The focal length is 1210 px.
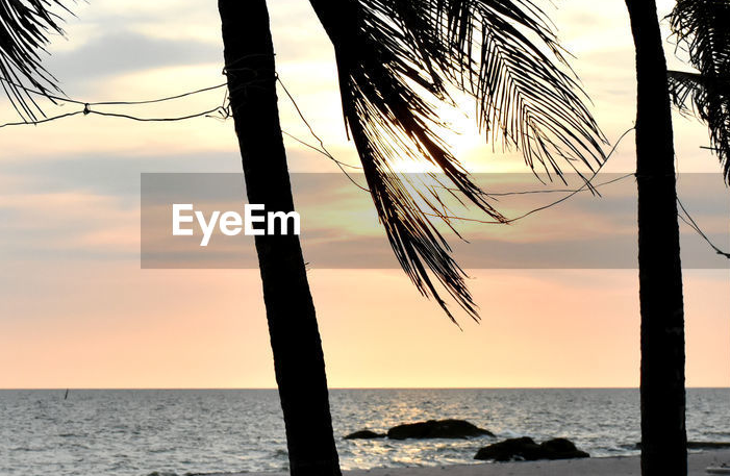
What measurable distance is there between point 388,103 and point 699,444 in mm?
40142

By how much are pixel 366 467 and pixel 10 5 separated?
34104 millimetres

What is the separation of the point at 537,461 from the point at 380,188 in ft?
87.1

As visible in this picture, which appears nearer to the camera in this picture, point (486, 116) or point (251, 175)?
point (486, 116)

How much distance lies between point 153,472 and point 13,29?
34.1 meters

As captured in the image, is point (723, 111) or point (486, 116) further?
point (723, 111)

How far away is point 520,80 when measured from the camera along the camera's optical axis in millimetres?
7081

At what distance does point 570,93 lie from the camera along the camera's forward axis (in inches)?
263

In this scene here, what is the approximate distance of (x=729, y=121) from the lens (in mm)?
12397

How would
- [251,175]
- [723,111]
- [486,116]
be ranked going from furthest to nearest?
[723,111] > [251,175] > [486,116]

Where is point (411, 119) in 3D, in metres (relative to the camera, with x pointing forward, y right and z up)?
(8.22, 0.32, 0.81)

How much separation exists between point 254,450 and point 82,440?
15.0m

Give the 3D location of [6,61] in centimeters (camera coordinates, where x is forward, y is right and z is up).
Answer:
(807, -240, 118)

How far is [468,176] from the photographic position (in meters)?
8.03

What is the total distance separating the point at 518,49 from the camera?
6977mm

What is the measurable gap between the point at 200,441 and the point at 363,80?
5785 centimetres

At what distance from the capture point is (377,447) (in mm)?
55074

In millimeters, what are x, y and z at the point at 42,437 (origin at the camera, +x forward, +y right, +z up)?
(67071, -17906, -11085)

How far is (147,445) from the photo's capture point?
200 ft

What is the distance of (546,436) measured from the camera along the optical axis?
69647mm

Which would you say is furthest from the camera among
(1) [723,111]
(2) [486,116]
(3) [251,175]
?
(1) [723,111]

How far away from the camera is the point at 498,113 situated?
7195 mm
